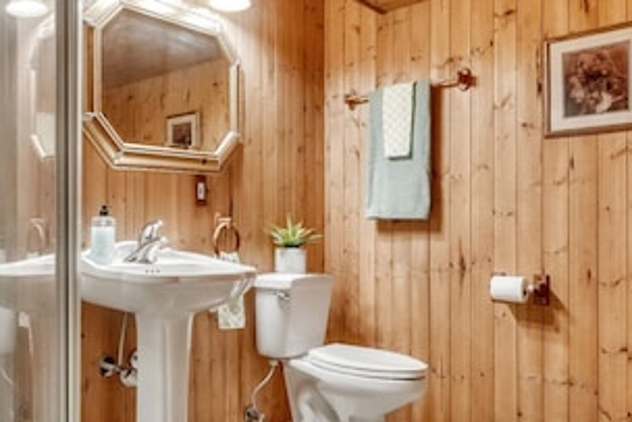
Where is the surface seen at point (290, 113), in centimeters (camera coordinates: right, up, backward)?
(-15, 46, -266)

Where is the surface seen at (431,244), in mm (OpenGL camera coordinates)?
(473, -153, -2666)

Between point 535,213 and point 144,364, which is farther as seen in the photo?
point 535,213

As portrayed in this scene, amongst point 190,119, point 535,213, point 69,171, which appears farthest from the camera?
point 535,213

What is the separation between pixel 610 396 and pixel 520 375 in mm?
287

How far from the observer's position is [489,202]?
256cm

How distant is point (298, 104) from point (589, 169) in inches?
47.0

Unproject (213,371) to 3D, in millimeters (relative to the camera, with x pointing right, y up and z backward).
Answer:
(-432, -654, -2174)

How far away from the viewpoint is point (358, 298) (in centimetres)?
280

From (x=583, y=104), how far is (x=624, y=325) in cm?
83

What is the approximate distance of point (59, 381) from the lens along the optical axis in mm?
1275

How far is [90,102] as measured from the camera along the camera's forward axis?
170cm

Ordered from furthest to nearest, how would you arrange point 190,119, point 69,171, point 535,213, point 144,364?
point 535,213
point 190,119
point 144,364
point 69,171

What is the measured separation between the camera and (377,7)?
9.09ft

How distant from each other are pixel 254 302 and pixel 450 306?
0.87 m

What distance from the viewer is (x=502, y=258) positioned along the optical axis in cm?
253

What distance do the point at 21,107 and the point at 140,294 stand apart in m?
0.60

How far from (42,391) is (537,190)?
2043 mm

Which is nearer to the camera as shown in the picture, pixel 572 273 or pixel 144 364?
pixel 144 364

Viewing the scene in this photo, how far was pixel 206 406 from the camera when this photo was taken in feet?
7.04

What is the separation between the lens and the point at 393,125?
265cm

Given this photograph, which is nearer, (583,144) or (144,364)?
(144,364)

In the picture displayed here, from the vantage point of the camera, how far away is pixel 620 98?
2.35 metres
